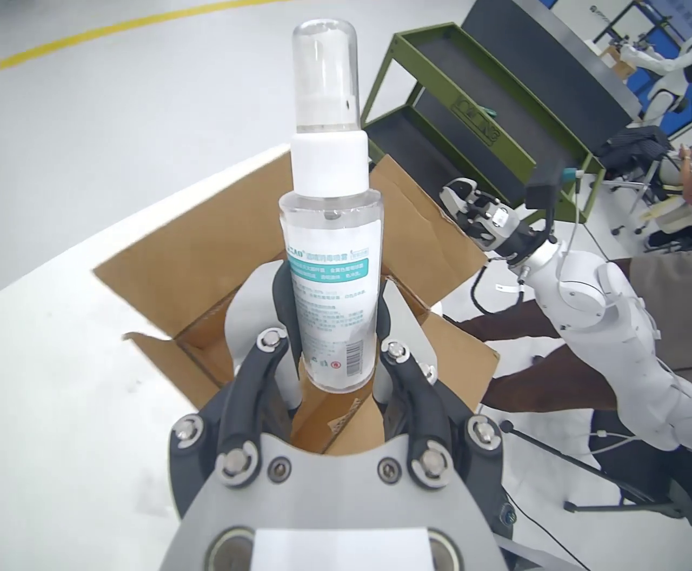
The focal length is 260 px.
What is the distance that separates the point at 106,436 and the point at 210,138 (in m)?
1.426

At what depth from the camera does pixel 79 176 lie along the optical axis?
1.075m

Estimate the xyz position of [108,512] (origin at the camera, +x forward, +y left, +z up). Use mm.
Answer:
(351, 347, -342)

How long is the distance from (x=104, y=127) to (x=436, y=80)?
1.517 m

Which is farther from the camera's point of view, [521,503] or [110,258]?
[521,503]

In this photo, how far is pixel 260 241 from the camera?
1.170ft

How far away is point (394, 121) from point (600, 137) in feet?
2.484

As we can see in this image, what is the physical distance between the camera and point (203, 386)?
10.69 inches

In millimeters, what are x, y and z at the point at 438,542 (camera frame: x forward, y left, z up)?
(47, -20, -50)

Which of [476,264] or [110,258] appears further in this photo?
[476,264]

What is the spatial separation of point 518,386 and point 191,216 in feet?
3.506

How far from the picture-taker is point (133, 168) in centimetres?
116.0

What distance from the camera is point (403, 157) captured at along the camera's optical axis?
1033 mm

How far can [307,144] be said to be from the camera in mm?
83

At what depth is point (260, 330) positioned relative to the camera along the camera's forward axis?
9.6cm

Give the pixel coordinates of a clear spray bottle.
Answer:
(329,238)

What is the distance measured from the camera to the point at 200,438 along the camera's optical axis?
6.7cm
